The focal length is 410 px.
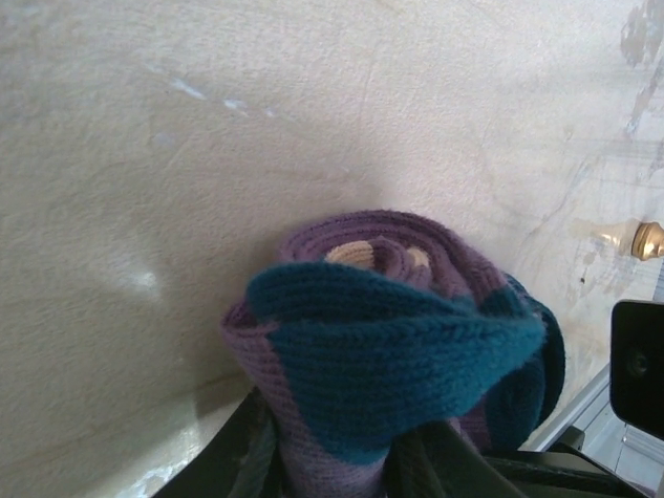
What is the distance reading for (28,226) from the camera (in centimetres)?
6.4

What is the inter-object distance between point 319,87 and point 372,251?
3.9 centimetres

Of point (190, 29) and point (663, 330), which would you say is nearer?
point (190, 29)

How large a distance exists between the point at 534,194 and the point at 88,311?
17.0 cm

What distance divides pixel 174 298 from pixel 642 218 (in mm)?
339

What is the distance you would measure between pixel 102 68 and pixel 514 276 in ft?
0.565

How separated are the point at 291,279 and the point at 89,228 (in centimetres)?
3.6

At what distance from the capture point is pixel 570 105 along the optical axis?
175mm

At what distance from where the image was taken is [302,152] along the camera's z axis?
9.3 centimetres

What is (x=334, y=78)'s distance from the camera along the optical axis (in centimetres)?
9.4

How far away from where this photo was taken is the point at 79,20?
0.061m

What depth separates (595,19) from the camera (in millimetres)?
170

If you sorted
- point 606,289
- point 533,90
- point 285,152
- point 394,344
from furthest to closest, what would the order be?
point 606,289, point 533,90, point 285,152, point 394,344

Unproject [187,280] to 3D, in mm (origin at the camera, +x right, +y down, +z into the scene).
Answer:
(-30, 6, 83)

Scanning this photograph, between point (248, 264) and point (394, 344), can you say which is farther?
point (248, 264)

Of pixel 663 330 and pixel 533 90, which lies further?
pixel 533 90

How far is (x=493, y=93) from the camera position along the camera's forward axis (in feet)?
0.447

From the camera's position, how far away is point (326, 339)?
0.062m

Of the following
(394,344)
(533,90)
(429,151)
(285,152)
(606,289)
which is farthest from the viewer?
(606,289)

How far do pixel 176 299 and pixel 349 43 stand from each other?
0.226 feet

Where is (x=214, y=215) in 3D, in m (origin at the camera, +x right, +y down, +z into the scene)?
(-0.024, -0.007, 0.084)

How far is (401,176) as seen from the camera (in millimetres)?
117

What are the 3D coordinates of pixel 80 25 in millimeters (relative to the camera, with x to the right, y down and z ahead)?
(-39, -34, 61)
